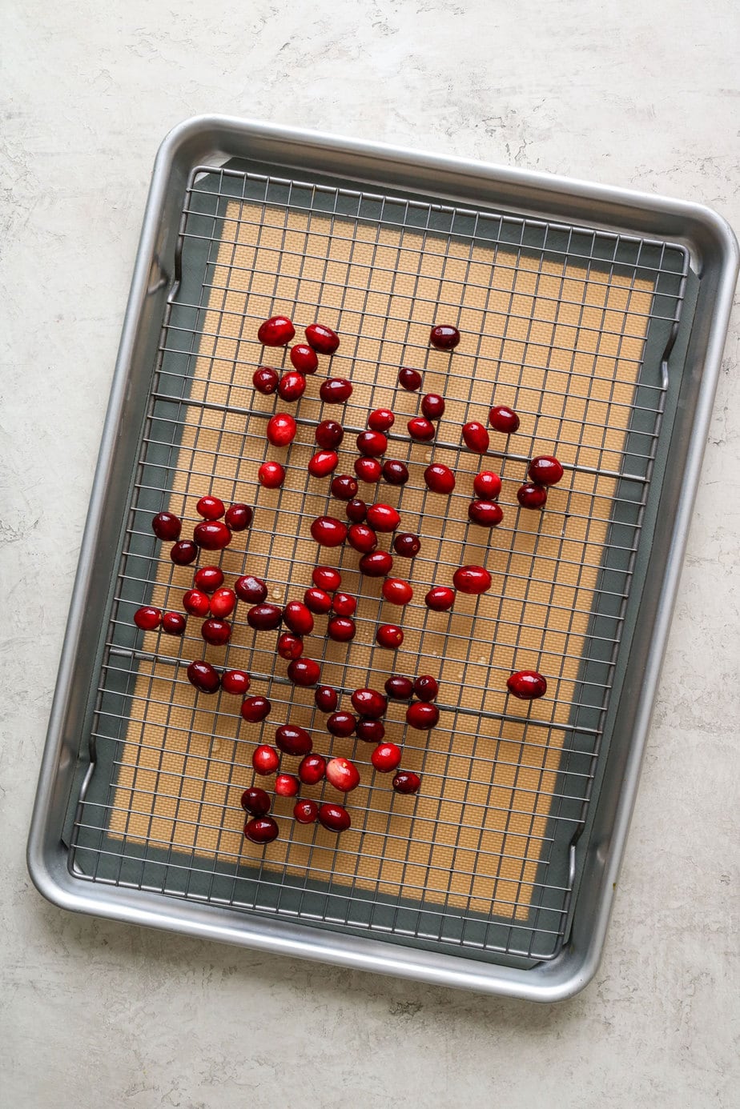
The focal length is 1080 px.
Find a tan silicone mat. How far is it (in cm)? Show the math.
Pixel: (481, 639)
Endpoints: (343, 882), (448, 240)
Size in pixels = sqrt((448 - 343)^2 + (882 - 240)^2) = 651 px
Real size ≈ 37.1 cm
Depth = focal length * real size / size in pixels = 1080 * 37.1 / 651 = 61.5 cm
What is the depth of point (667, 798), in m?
0.630
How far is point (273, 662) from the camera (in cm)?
61.8
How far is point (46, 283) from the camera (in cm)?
63.2
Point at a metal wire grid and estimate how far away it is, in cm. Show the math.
Pixel: (428, 563)
Endpoints: (350, 924), (416, 203)
Size in pixels = sqrt((416 - 350)^2 + (924 - 203)^2) = 724 px
Real size ≈ 41.4 cm
Depth = focal length * real size / size in pixels = 1080 * 41.4 / 724 = 61.8 cm
